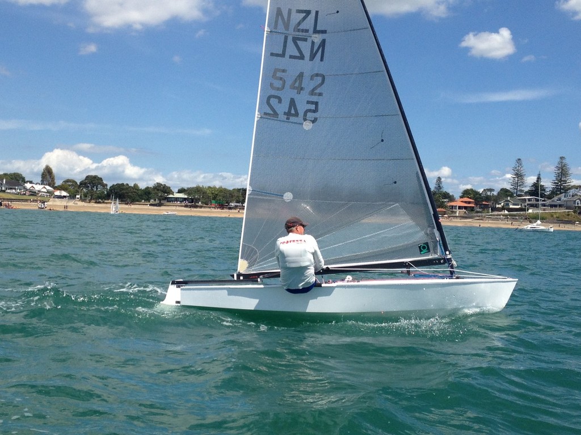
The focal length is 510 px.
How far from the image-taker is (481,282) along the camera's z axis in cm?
759

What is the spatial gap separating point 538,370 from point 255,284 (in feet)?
12.6

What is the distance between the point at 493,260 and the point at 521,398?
1467 centimetres

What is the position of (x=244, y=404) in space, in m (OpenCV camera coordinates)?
(-0.41, 1.69, 4.64)

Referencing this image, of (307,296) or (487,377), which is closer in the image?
(487,377)

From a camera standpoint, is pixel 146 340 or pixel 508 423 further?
pixel 146 340

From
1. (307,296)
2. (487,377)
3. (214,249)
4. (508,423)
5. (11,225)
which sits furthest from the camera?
(11,225)

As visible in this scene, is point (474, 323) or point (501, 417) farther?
point (474, 323)

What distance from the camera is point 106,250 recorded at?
1731cm

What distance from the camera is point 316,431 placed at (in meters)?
4.15

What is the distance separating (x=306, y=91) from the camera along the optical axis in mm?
7828

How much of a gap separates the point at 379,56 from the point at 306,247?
3053mm

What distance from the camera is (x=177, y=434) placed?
3.97 m

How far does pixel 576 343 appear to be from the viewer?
276 inches

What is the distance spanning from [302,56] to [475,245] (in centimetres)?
2303

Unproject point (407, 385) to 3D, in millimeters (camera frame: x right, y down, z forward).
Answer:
(1192, 1711, 5238)

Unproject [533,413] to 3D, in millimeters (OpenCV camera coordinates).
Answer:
(2200, 1774, 4660)

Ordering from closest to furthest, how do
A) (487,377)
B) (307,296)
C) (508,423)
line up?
(508,423), (487,377), (307,296)

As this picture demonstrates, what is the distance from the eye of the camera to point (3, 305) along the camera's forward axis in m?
7.92

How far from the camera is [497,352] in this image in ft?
21.4

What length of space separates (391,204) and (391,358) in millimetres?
2718

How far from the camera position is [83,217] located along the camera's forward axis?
50.7 meters

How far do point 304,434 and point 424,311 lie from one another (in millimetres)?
3931
